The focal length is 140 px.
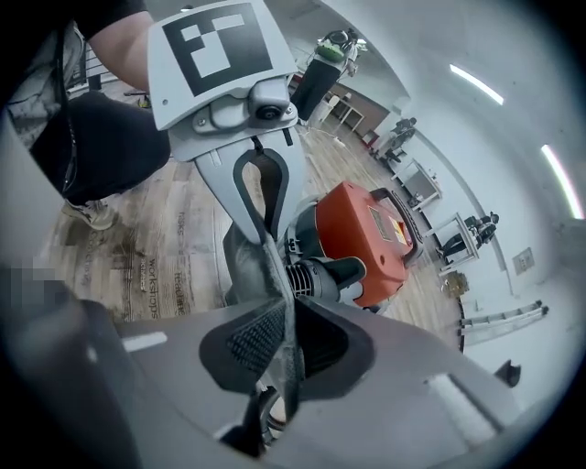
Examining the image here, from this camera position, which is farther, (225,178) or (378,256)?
(378,256)

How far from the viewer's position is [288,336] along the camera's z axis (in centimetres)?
8.8

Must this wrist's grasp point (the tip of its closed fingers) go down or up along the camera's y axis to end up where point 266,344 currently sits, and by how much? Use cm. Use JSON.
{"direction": "down", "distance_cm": 2.1}

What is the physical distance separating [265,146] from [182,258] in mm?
487

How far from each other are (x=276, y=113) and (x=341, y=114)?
579.9 centimetres

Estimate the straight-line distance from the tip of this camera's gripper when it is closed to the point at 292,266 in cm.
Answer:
4.7

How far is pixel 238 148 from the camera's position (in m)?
0.098

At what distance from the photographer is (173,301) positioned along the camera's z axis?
1.032 feet

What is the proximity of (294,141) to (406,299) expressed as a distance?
1.455 metres

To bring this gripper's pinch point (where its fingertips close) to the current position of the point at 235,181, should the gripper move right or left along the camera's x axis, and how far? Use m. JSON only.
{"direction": "left", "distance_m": 0.042}

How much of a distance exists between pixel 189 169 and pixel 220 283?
0.581 m

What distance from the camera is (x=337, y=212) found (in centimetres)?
18.6

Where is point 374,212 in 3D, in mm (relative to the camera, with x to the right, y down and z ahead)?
(131, -27, 206)

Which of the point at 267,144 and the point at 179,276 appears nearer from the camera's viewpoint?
the point at 267,144

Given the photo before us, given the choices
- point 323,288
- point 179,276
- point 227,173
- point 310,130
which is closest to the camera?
point 227,173

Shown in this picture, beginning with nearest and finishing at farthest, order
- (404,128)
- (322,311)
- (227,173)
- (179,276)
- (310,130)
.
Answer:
1. (322,311)
2. (227,173)
3. (179,276)
4. (310,130)
5. (404,128)

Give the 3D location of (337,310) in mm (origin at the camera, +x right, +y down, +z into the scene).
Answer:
(27, 51, 76)

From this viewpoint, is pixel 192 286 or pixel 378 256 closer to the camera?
pixel 378 256

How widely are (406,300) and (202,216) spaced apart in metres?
1.539

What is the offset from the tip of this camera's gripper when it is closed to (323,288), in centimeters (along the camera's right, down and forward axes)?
(4.0, 1.2, 3.4)

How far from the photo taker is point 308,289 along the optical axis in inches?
5.33

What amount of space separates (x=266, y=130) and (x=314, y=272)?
14.5 cm

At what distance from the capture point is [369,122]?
3660 millimetres

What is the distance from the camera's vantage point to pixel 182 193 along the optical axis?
19.54 inches

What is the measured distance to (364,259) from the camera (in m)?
0.149

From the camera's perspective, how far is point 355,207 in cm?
17.2

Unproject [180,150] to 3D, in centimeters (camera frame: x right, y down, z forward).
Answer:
(-8.1, -5.6, 7.5)
